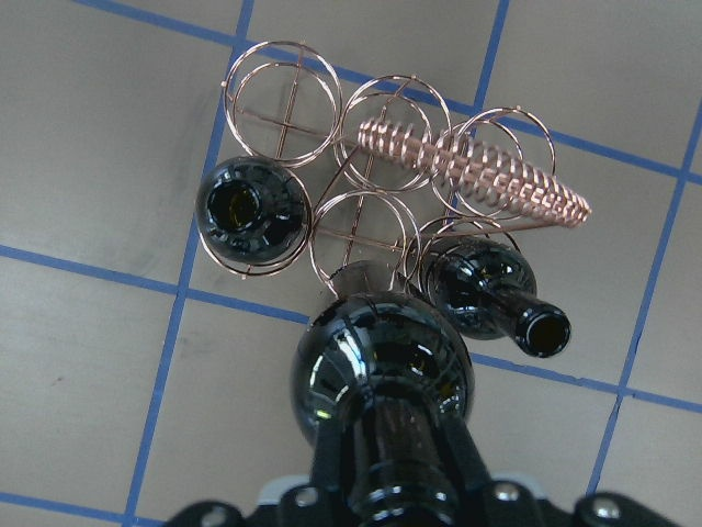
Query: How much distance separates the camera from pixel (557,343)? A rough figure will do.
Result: It's 27 cm away.
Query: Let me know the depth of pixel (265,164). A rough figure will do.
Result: Estimated at 33 cm.
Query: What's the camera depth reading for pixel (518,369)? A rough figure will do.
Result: Roughly 54 cm from the viewpoint.
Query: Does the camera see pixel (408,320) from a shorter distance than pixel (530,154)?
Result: yes
